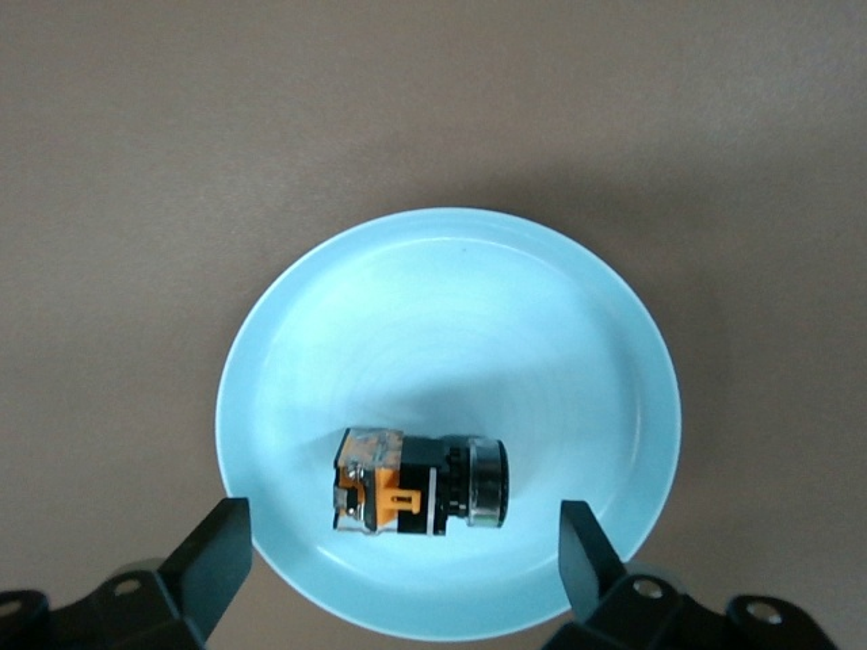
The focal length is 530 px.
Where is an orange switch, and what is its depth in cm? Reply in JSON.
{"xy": [413, 482], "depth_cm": 19.5}
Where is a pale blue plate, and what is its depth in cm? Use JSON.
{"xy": [447, 327], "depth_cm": 21.5}
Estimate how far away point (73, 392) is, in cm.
22.3
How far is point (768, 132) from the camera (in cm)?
20.4
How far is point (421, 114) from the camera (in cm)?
20.1
